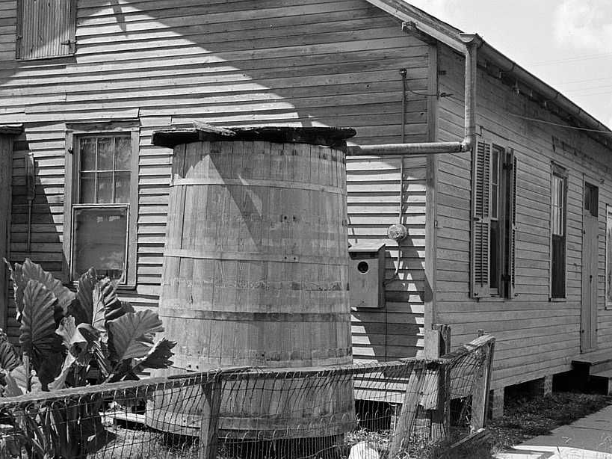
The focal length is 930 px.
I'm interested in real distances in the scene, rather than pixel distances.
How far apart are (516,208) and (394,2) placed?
3.69 m

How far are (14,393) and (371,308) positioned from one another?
4576mm

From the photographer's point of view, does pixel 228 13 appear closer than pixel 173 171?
No

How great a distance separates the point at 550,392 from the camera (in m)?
13.1

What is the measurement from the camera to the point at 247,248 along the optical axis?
270 inches

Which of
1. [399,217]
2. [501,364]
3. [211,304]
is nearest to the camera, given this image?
[211,304]

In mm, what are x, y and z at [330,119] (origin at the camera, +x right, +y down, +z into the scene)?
(262, -1169, 9866)

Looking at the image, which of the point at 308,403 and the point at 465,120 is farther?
the point at 465,120

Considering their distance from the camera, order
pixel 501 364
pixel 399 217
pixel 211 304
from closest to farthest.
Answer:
pixel 211 304 → pixel 399 217 → pixel 501 364

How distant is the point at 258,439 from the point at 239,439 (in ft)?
0.63

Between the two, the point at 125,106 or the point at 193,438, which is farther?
the point at 125,106

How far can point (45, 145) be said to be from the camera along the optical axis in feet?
36.7

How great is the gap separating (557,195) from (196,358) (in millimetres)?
8300

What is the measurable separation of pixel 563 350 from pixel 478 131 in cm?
468

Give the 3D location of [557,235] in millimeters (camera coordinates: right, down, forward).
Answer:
(3695, 83, 13676)

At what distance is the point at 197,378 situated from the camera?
534cm

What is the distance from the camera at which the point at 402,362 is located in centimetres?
661

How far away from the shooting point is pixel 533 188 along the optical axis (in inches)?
492

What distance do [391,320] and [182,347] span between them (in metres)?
3.06

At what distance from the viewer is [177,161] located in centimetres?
727

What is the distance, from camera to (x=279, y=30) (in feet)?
33.4

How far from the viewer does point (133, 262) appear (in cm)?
1069

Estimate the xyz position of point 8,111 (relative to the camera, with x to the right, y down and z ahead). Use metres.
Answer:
(-3.66, -1.45, 11.46)
